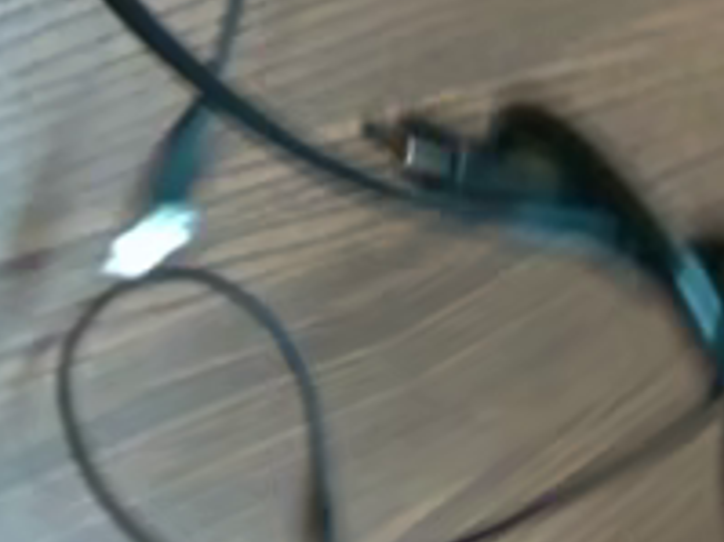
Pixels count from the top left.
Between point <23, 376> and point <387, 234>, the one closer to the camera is point <23, 376>.
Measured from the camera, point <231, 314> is 47 cm away.
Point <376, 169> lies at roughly 50 cm from the camera.
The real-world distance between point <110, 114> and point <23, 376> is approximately 10 cm.
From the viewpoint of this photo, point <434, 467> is 51 cm away.
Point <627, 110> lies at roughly 56 cm from the camera.
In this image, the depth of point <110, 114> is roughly 45 cm.
